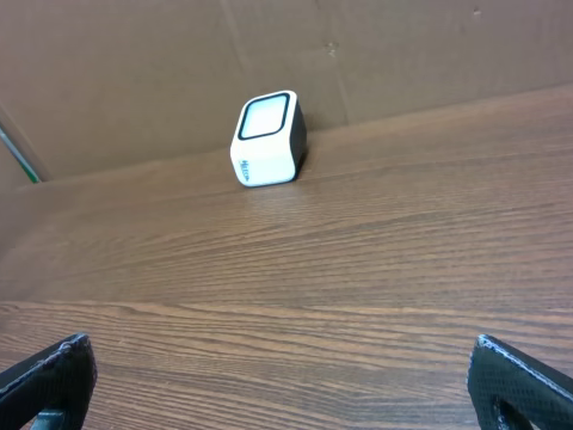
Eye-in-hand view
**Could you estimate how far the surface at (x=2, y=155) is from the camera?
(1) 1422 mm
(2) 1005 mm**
2

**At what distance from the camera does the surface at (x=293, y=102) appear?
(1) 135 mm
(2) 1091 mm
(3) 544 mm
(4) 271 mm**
3

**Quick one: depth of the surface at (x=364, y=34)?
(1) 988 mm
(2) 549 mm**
2

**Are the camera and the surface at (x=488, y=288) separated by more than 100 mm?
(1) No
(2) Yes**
2

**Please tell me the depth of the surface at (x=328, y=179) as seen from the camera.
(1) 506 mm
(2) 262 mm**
1

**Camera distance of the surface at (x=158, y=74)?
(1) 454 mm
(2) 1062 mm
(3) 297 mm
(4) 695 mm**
4

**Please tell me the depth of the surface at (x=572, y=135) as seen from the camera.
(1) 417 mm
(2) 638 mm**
1

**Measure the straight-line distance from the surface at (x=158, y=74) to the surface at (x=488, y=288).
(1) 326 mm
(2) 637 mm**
2

